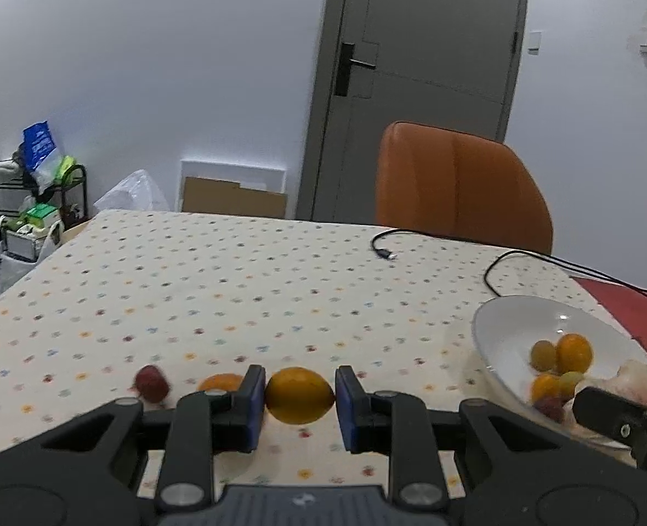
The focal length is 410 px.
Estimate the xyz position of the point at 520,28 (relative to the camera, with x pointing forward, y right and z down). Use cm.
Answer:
(146.8, 89.7, -105.9)

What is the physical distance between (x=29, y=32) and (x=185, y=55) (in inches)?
32.91

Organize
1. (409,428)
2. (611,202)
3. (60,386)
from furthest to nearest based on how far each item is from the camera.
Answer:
1. (611,202)
2. (60,386)
3. (409,428)

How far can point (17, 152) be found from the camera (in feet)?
4.66

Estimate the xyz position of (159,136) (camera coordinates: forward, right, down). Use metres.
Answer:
(1.595, -0.693, -0.546)

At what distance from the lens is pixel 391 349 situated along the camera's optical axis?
0.33 m

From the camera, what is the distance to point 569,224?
4.011 feet

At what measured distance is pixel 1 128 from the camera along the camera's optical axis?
4.819ft

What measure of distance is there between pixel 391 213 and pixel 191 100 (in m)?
1.28

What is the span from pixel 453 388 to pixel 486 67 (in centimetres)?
170.3

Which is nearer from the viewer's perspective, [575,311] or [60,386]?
[60,386]

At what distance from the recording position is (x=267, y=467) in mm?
205

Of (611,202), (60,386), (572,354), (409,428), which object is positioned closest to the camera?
(409,428)

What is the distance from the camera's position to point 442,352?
0.33 m

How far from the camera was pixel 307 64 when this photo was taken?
1.53 meters

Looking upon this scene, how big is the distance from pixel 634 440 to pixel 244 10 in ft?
5.74

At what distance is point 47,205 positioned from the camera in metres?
1.42

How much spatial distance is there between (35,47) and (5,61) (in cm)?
20.1

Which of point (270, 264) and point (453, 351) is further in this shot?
point (270, 264)

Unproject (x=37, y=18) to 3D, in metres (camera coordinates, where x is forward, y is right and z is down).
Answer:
(1.284, -1.298, -1.157)

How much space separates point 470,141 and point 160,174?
1347 millimetres

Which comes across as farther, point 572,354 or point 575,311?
point 575,311

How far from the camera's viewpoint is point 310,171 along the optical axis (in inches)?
67.15
